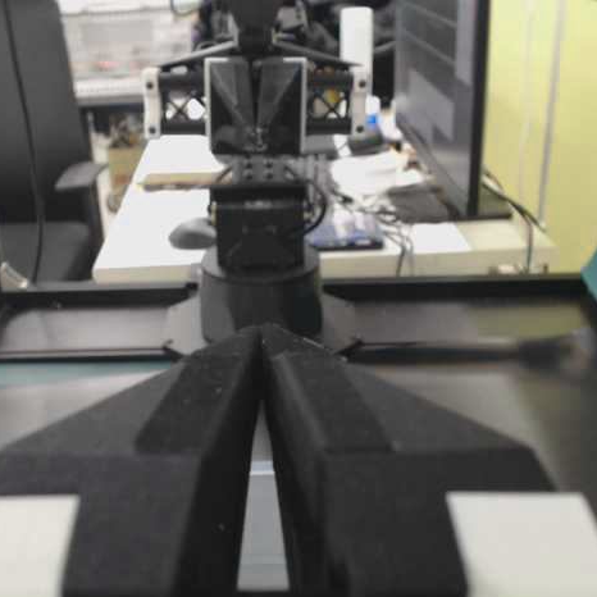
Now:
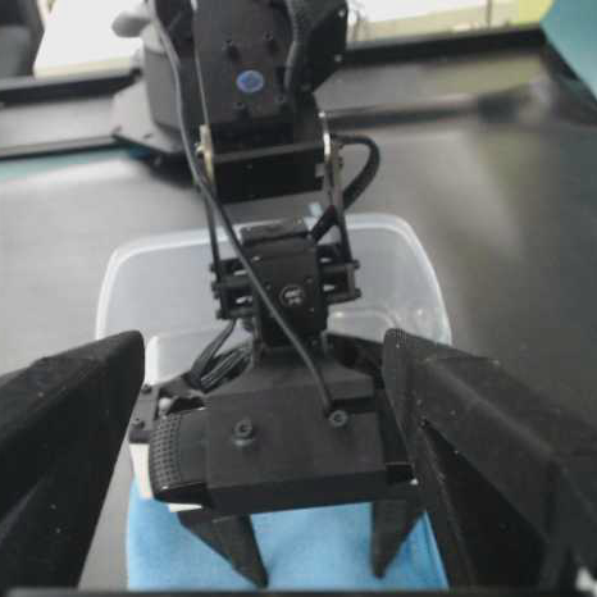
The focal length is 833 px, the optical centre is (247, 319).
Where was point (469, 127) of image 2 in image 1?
[511, 372]
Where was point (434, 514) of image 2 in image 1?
on the gripper
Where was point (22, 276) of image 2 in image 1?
hidden
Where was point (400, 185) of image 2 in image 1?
hidden
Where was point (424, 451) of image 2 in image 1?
on the gripper
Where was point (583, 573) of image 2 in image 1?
on the gripper
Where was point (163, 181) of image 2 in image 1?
hidden
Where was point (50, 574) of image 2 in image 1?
on the gripper
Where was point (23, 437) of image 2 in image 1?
on the gripper
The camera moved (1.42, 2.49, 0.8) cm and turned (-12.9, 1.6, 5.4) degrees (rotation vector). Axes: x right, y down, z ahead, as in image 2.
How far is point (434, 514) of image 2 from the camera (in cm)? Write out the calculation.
Same point in image 1: it moves with the camera, so can't triangulate
Estimated depth ≈ 12.7 cm
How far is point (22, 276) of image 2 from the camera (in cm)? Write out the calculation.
Same point in image 1: hidden, so can't triangulate
Estimated depth ≈ 56.2 cm
